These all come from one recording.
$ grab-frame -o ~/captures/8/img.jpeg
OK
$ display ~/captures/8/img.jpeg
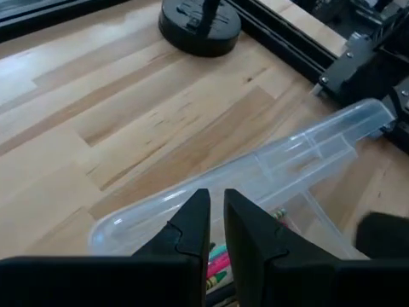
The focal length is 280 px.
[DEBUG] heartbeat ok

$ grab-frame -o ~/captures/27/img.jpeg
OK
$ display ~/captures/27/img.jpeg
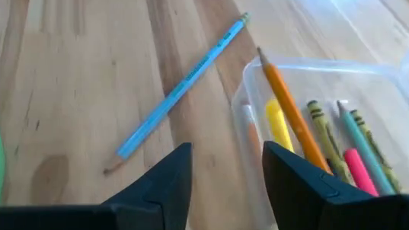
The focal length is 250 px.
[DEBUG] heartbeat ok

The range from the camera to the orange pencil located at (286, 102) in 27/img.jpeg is sixteen centimetres.
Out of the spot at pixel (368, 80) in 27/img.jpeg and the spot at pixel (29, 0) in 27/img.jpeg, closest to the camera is the spot at pixel (29, 0) in 27/img.jpeg.
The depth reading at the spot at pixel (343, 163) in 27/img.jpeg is seventeen centimetres.
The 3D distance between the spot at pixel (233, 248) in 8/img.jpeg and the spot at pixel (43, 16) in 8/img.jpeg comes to thirty-nine centimetres.
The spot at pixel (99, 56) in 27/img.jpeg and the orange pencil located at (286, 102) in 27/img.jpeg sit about thirteen centimetres from each other.
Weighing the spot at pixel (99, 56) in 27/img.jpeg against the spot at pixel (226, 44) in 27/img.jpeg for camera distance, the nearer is the spot at pixel (99, 56) in 27/img.jpeg.
